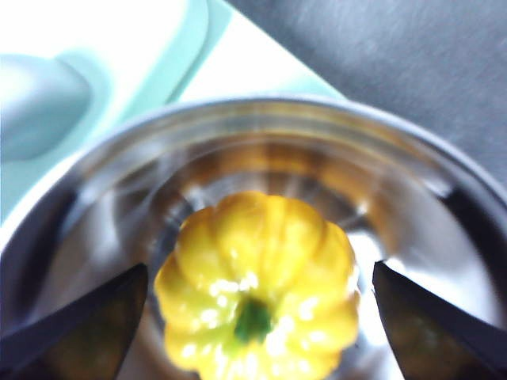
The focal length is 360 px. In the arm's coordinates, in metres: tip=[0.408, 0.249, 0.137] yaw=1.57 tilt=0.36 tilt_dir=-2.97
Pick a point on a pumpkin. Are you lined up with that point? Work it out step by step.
Pumpkin: pixel (258, 289)
Spot straight below the gripper: (262, 274)
Error right in the image ≈ -0.001 m
Error up in the image ≈ -0.002 m
Image right, in the arm's axes = (cos(yaw), sin(yaw)) = (cos(1.57), sin(1.57)) = (0.001, 1.000)
Image up, in the arm's axes = (-sin(yaw), cos(yaw)) = (-1.000, 0.001)
Move = error right · image right + error up · image up = -0.001 · (0.001, 1.000) + (-0.002) · (-1.000, 0.001) = (0.002, -0.001) m
New position = tip + move = (0.408, 0.249) + (0.002, -0.001) = (0.410, 0.248) m
Distance to move = √(0.002² + (-0.001)²) = 0.002 m
Lined up (within 0.02 m)? 0.002 < 0.02, so yes
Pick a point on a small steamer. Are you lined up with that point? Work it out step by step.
Small steamer: pixel (261, 126)
Spot straight below the gripper: (262, 274)
Error right in the image ≈ 0.001 m
Error up in the image ≈ 0.046 m
Image right, in the arm's axes = (cos(yaw), sin(yaw)) = (cos(1.57), sin(1.57)) = (0.001, 1.000)
Image up, in the arm's axes = (-sin(yaw), cos(yaw)) = (-1.000, 0.001)
Move = error right · image right + error up · image up = 0.001 · (0.001, 1.000) + 0.046 · (-1.000, 0.001) = (-0.046, 0.001) m
New position = tip + move = (0.408, 0.249) + (-0.046, 0.001) = (0.362, 0.250) m
Distance to move = √((-0.046)² + 0.001²) = 0.046 m
Lined up (within 0.02 m)? 0.046 ≥ 0.02, so no
